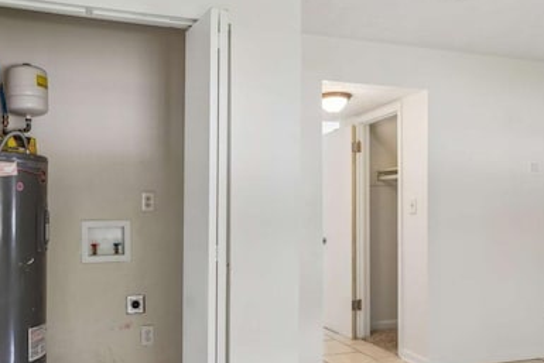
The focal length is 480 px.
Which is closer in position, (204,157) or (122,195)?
(204,157)

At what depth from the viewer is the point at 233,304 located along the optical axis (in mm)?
2149

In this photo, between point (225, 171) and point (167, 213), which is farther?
point (167, 213)

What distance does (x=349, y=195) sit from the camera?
472cm

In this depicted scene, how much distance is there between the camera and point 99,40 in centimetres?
297

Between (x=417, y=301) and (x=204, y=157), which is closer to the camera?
(x=204, y=157)

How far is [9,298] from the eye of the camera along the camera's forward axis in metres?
2.18

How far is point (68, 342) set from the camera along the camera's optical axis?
2746mm

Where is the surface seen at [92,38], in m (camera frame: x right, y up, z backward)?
(-1.11, 0.87, -2.95)

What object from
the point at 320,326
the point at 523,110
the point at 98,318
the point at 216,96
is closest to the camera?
the point at 216,96

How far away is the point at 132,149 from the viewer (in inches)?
118

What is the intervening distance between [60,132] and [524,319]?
153 inches

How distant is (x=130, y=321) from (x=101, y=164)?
1000 mm

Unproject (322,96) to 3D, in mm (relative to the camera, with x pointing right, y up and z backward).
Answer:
(396, 668, -3963)

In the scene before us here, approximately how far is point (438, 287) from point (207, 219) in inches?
97.5

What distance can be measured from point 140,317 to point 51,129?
4.18ft

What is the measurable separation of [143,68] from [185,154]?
42.5 inches

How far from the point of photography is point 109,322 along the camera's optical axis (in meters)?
2.85

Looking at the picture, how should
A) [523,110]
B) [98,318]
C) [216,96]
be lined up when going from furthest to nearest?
[523,110], [98,318], [216,96]

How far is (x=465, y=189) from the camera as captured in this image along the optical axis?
3.94 meters

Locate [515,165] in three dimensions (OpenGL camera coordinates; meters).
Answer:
(1.99, 0.11, -4.13)

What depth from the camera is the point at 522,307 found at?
4.07m

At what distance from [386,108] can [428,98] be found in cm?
47
